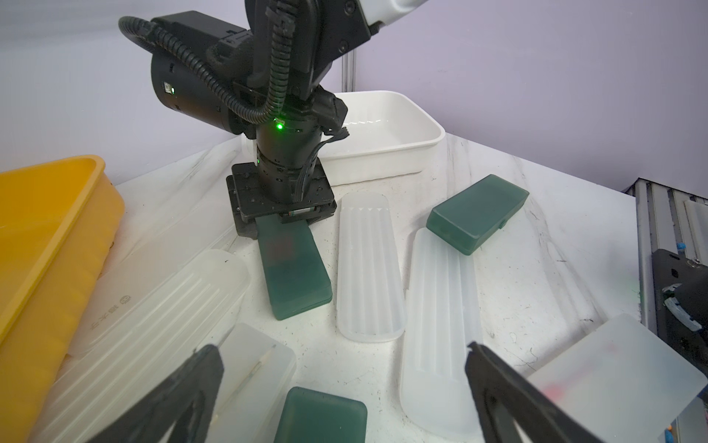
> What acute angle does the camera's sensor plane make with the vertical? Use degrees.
Roughly 44 deg
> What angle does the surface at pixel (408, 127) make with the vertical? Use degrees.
Roughly 20 deg
